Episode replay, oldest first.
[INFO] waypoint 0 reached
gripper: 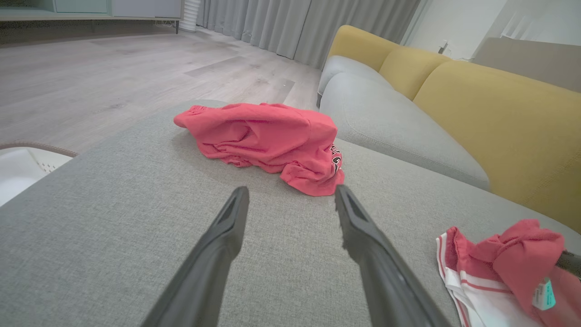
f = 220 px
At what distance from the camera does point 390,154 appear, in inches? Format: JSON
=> {"answer_in": 27.2}
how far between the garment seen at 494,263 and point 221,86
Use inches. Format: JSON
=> {"answer_in": 66.1}
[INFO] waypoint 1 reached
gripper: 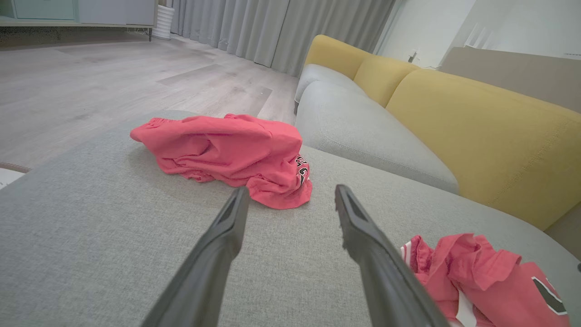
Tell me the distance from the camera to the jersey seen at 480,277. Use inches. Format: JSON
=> {"answer_in": 8.0}
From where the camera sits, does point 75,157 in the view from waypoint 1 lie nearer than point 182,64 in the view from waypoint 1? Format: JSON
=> {"answer": true}
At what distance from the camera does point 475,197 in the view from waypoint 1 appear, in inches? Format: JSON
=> {"answer_in": 29.5}
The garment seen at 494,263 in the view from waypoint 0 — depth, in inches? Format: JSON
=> {"answer_in": 8.5}
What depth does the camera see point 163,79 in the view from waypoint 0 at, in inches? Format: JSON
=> {"answer_in": 54.5}
